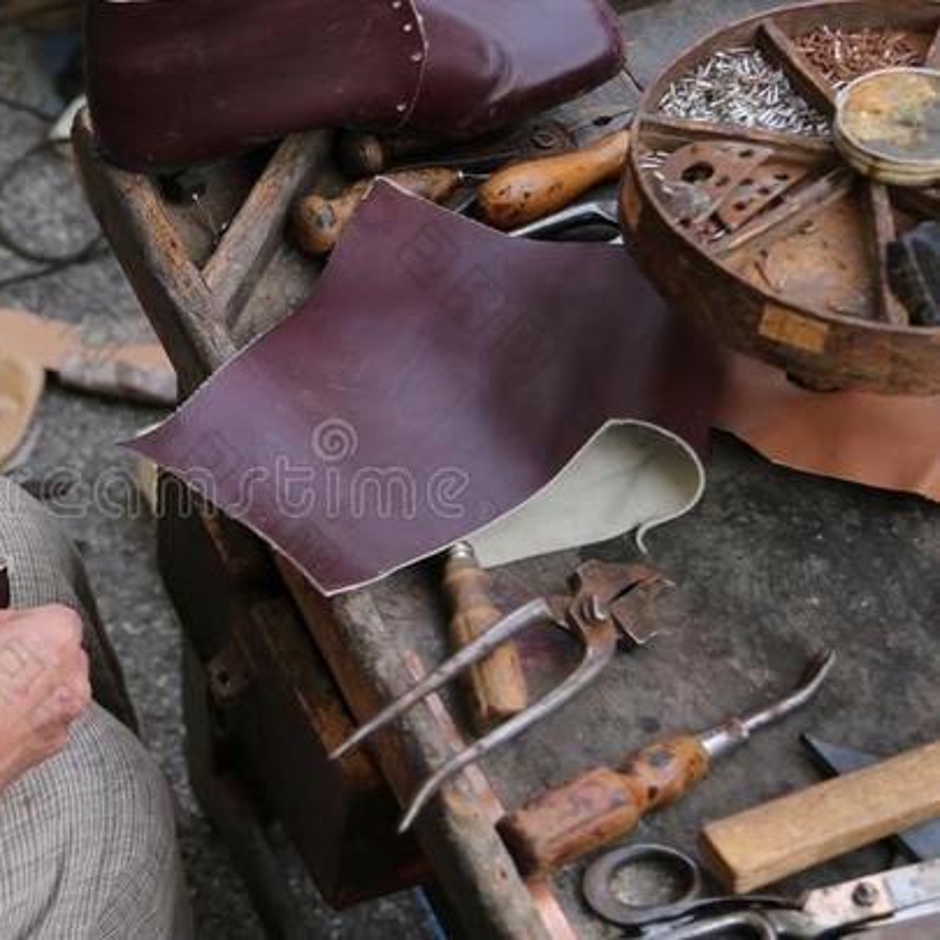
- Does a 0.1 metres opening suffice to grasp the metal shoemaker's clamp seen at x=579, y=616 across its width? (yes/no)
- yes
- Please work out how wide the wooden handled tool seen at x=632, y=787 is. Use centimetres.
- I'd put it at 2.7 centimetres.
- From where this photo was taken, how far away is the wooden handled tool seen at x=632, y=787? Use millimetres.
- 1274 millimetres.
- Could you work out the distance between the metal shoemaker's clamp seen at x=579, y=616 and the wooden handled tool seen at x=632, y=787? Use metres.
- Straight line: 0.114 metres.
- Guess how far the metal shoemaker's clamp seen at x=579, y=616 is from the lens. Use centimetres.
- Around 134.7 centimetres.
